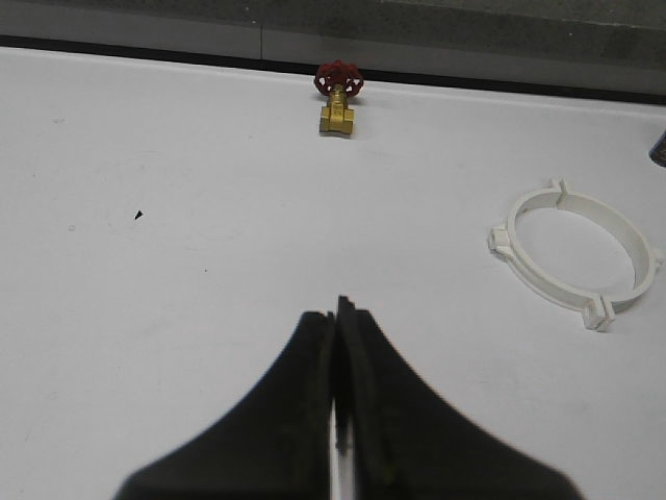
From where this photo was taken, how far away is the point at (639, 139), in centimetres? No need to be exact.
about 57 centimetres
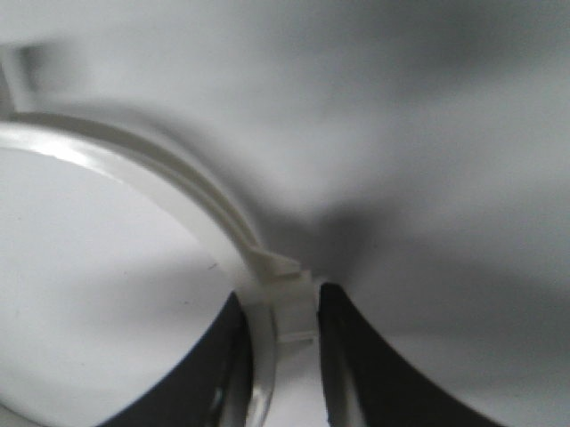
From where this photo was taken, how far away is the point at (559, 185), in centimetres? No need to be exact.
about 12 centimetres
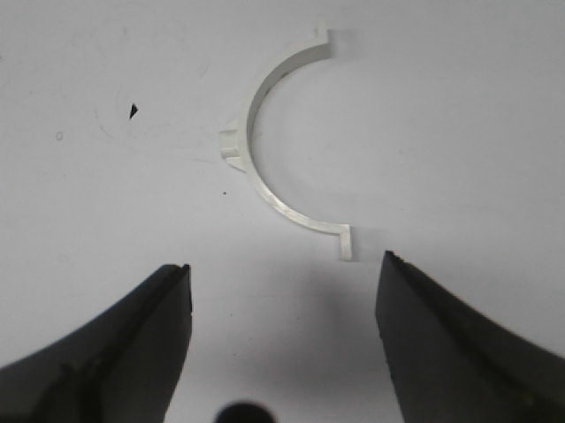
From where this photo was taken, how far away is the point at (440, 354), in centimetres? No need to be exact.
about 9 centimetres
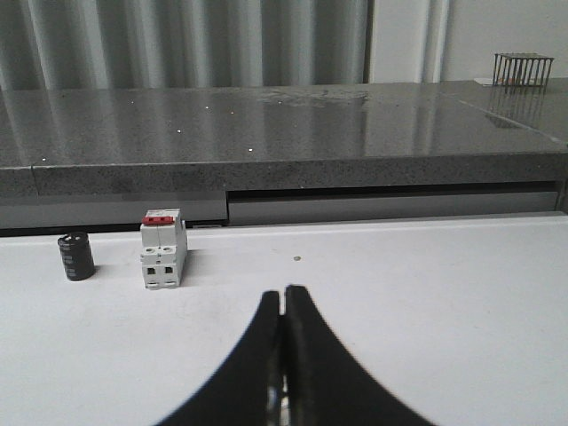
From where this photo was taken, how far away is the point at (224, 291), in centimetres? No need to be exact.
about 46 centimetres
